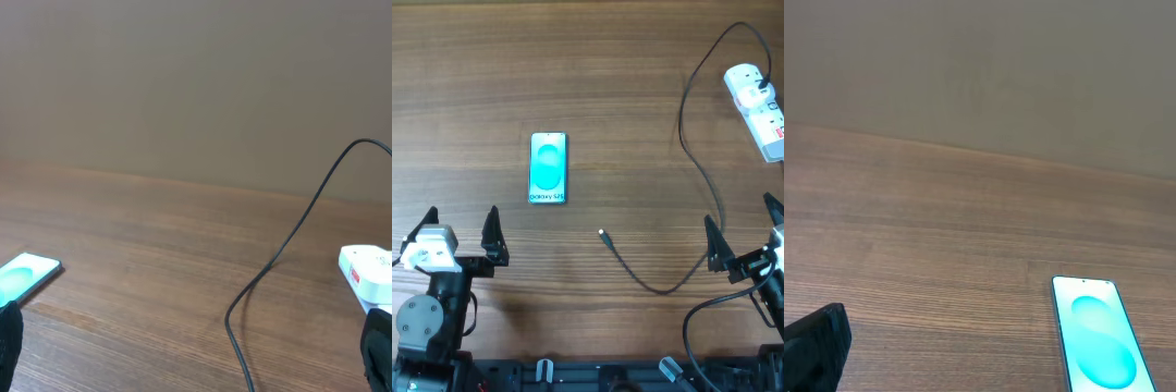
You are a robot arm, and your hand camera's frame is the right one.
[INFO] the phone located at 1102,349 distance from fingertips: 229 millimetres
